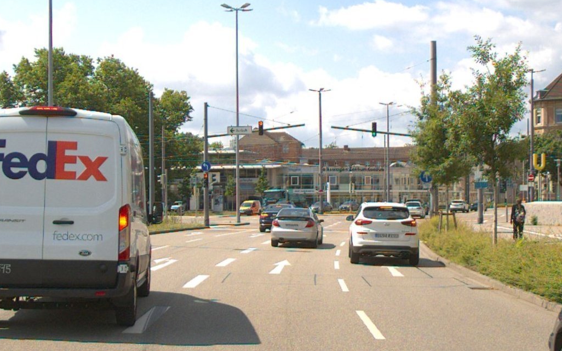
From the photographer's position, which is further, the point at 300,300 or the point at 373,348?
the point at 300,300

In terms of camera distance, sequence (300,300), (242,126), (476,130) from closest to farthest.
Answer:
(300,300)
(476,130)
(242,126)

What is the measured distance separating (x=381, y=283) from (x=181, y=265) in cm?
609

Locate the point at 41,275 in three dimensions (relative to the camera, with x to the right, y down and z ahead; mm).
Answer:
(-2645, 1051, 9669)

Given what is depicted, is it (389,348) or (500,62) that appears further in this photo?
(500,62)

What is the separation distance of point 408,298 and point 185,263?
30.2 ft

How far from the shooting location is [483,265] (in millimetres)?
18490

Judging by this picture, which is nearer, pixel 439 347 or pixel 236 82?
pixel 439 347

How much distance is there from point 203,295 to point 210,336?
15.8 feet

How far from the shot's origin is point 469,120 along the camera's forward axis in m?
21.3

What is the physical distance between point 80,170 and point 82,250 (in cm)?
86

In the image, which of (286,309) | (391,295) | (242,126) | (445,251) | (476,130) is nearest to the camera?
(286,309)

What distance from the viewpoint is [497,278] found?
707 inches

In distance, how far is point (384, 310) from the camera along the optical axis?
13.3m

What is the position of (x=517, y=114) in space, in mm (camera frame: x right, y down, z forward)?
(5773, -1416, 21805)

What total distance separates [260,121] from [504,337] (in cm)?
4375

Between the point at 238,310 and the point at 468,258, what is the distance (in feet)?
38.4

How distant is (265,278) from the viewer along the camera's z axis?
61.3 feet

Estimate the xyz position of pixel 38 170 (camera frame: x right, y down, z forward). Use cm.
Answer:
(-270, -6, 976)

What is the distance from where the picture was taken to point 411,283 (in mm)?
18104

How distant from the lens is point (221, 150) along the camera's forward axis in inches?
2115

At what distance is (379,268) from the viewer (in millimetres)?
22178

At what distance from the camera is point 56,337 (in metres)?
10.0
